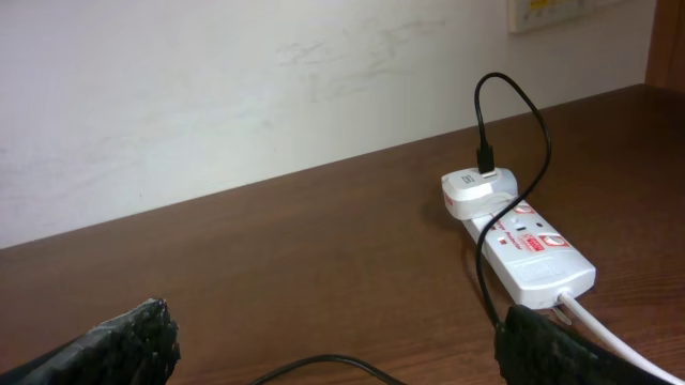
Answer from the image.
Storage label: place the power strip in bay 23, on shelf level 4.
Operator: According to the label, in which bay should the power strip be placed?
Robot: The power strip should be placed in bay 23.
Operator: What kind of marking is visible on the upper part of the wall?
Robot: Faint grey smudges
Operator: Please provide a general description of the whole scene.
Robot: A white power strip rests on a brown surface beside a pale wall, with a white adapter plugged into it. A black cable is connected to the adapter and loops down towards the front of the view. Two dark gripper fingers are visible at the lower edges of the photo.
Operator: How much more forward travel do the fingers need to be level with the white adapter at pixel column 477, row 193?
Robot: 24 cm
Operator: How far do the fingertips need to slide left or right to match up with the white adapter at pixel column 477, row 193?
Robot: right by 14 cm
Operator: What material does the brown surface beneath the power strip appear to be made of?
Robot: The brown surface appears to be made of wood.
